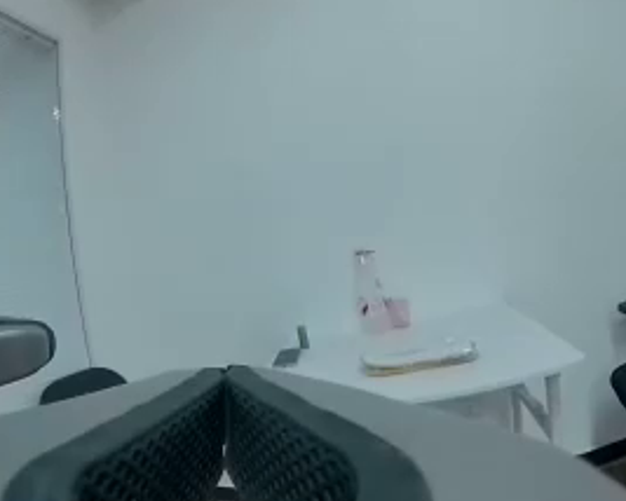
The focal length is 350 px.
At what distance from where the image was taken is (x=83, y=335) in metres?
1.271

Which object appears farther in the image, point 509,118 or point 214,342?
point 214,342

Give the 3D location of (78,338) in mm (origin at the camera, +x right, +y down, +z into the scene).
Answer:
(-932, 394, 1245)

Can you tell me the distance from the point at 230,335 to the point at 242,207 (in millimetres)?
535

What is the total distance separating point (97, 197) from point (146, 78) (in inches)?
25.59

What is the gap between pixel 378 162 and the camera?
1283 mm

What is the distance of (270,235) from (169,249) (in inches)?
18.78

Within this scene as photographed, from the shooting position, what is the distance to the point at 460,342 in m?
0.871

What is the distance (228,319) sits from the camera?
1432 mm

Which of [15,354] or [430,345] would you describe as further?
[430,345]

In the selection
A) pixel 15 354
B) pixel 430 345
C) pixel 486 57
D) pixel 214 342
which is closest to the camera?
pixel 15 354

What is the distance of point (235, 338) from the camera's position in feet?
4.688

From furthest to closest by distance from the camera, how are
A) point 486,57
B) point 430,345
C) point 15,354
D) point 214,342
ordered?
point 214,342 → point 486,57 → point 430,345 → point 15,354

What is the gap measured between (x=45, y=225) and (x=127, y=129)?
63.9cm

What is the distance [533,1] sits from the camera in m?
1.116

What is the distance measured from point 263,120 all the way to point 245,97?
0.142 meters

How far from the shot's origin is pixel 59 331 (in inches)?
45.75

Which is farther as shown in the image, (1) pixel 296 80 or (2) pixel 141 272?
(2) pixel 141 272

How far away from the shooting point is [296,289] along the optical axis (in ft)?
4.494

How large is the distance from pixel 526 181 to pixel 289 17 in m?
1.128

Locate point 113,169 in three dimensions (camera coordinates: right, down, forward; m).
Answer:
(-0.976, -0.386, 1.529)

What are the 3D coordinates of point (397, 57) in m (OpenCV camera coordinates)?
(0.347, -0.718, 1.240)

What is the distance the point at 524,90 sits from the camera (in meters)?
1.158
